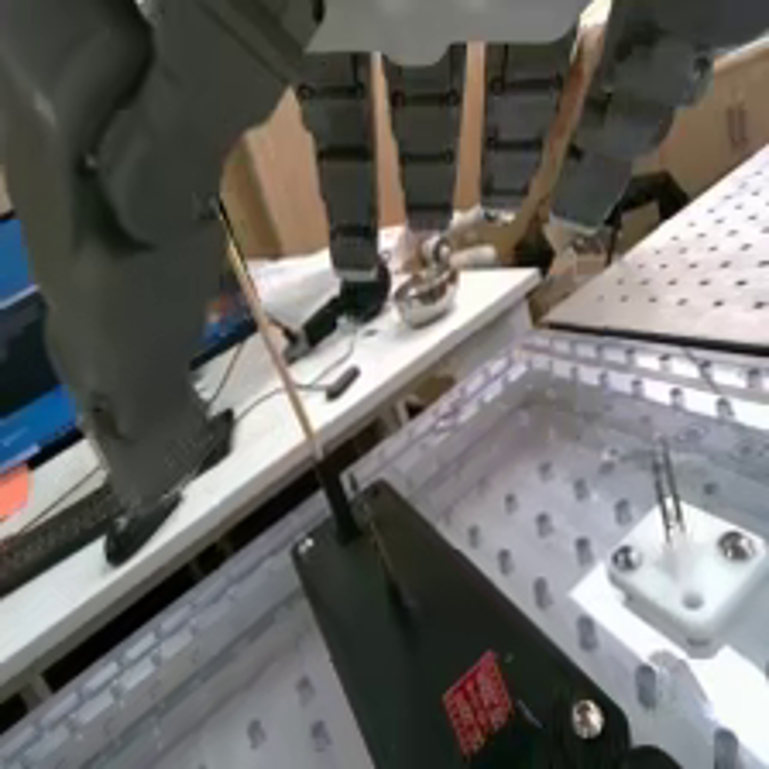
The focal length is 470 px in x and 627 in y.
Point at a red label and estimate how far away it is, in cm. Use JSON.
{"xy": [478, 705], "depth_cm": 14.2}
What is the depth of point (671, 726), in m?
0.136
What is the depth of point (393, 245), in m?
1.089
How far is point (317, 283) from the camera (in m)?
1.029
